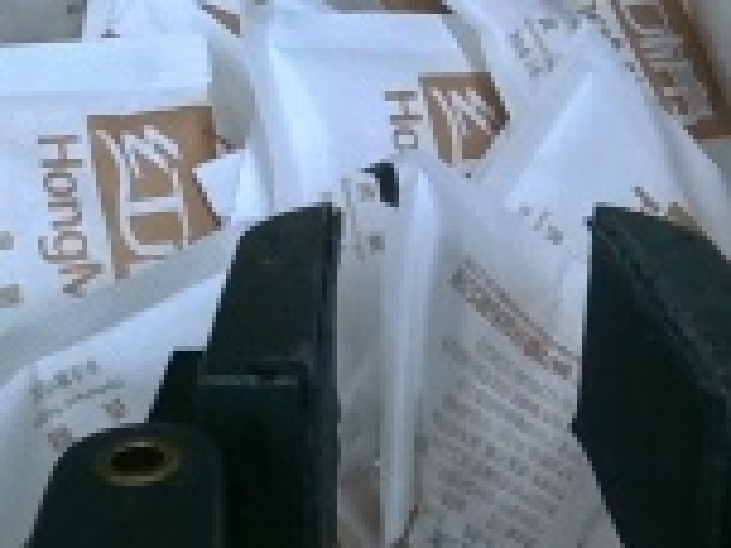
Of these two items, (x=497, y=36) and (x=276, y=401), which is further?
(x=497, y=36)

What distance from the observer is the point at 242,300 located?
8.5 centimetres

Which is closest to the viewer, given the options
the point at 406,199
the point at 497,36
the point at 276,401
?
the point at 276,401

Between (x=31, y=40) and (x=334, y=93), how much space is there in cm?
6.0

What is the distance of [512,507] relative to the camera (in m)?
0.138

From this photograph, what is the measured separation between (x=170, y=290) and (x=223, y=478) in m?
0.063

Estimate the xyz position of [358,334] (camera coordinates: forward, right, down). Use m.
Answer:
(0.126, -0.001, 0.007)

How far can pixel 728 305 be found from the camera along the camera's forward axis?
0.275ft

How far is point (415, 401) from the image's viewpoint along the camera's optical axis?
12.4cm

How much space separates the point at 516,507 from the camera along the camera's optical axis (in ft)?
0.454

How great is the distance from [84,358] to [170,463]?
6.2cm

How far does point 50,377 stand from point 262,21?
0.203 ft

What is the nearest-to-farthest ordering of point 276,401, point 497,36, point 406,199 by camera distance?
point 276,401, point 406,199, point 497,36

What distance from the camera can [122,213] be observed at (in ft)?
0.491

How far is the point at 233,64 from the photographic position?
6.26 inches

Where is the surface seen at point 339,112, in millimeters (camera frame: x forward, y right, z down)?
(155, -4, -24)

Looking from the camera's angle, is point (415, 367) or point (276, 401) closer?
point (276, 401)

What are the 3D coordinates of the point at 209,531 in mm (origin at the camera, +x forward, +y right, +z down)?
(64, -9, 16)

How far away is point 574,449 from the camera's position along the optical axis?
14.3cm

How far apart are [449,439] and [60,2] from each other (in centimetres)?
10.2

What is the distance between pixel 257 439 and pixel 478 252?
66 millimetres

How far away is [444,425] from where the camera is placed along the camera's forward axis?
0.437 ft
